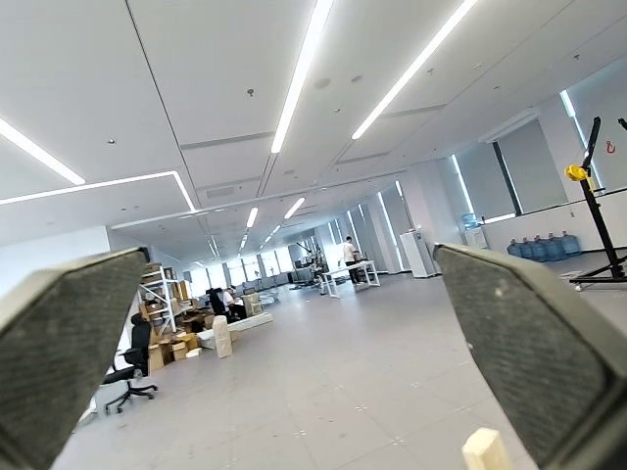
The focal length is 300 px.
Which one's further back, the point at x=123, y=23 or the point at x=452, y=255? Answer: the point at x=123, y=23
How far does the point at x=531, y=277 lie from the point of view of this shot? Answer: 57mm
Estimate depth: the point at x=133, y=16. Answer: 1527mm
